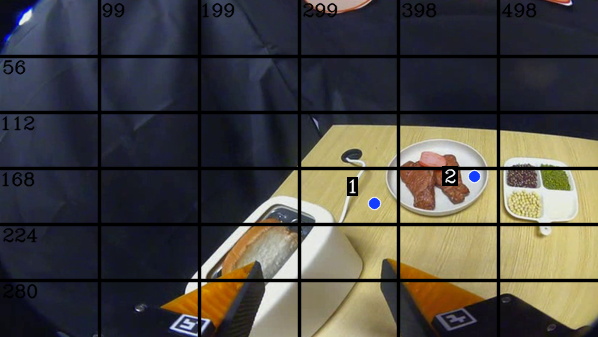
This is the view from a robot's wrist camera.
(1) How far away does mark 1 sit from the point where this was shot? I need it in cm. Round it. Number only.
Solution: 46
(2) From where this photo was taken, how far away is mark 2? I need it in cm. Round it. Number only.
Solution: 38
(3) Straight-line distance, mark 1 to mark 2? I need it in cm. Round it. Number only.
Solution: 22
